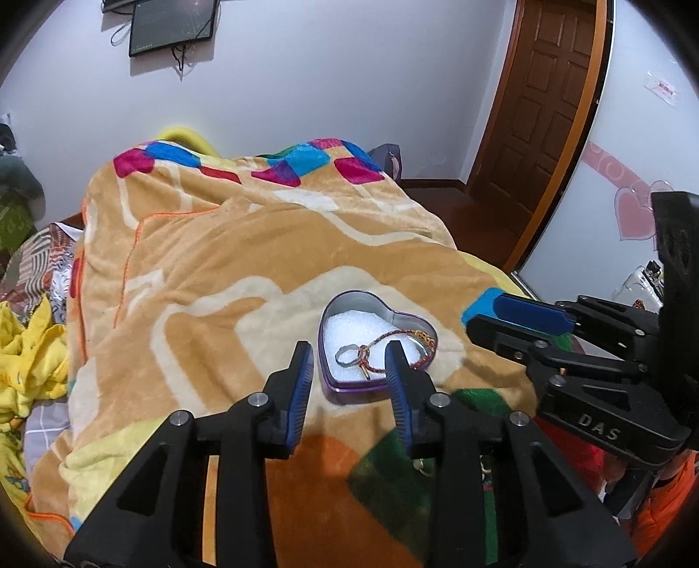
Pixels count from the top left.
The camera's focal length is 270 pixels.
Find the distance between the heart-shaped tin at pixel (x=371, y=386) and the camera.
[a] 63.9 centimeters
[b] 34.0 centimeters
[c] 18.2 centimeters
c

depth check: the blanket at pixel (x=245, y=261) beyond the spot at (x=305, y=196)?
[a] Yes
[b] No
b

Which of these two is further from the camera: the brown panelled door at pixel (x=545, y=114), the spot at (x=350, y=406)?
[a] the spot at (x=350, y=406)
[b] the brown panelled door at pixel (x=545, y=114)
b

